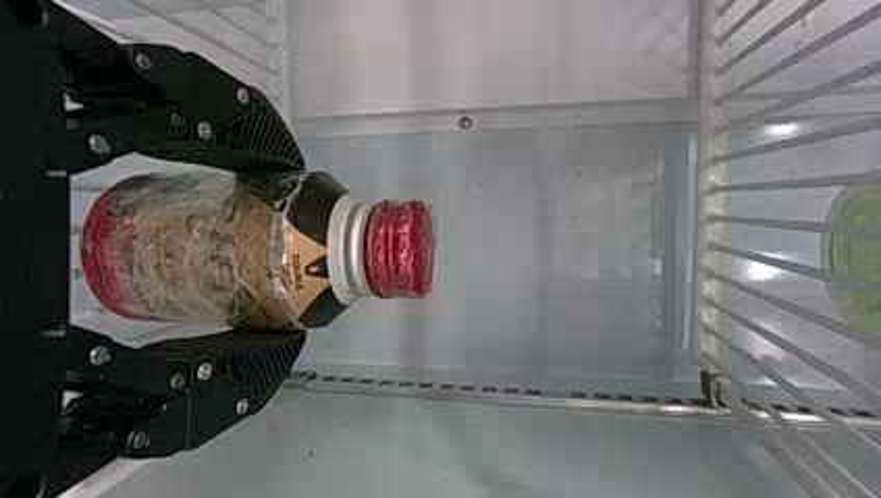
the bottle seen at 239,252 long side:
13.9 centimetres
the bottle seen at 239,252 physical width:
5.9 centimetres
